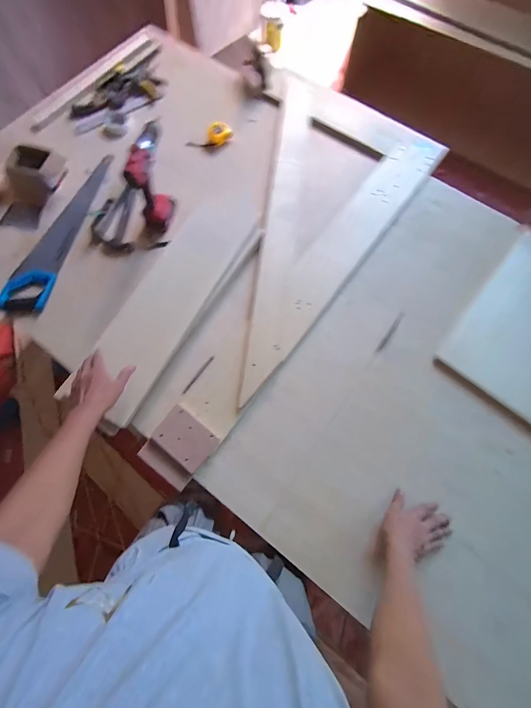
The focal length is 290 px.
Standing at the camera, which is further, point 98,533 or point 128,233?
point 98,533

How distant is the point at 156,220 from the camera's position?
862 mm

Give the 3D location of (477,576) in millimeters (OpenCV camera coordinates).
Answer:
(695, 728, 961)

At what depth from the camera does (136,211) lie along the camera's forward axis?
909 mm

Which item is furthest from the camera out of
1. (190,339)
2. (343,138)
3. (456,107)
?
(456,107)

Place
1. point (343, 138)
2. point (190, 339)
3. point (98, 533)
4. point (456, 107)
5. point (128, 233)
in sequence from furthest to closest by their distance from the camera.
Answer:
point (456, 107) > point (98, 533) > point (343, 138) > point (128, 233) > point (190, 339)

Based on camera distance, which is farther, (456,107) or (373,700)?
(456,107)

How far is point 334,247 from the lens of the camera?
88.5 cm

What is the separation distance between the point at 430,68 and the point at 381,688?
2.33 m

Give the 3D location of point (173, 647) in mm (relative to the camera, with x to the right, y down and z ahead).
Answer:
(-70, 224, 223)

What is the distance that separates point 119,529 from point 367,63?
2.76 meters

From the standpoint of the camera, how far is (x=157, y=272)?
2.686 ft

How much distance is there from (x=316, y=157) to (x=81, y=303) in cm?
86.1

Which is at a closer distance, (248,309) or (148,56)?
(248,309)

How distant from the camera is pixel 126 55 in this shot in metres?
1.07

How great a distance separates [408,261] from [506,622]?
1.10 m

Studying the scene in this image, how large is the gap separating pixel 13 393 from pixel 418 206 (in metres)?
1.87

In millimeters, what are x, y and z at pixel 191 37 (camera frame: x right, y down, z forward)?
(-454, -1934, 1795)

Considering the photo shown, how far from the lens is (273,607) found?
0.36 meters

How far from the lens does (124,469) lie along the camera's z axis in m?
1.32

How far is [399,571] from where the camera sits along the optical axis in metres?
0.52

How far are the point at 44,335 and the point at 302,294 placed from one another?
2.450ft

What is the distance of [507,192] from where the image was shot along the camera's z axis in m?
1.44
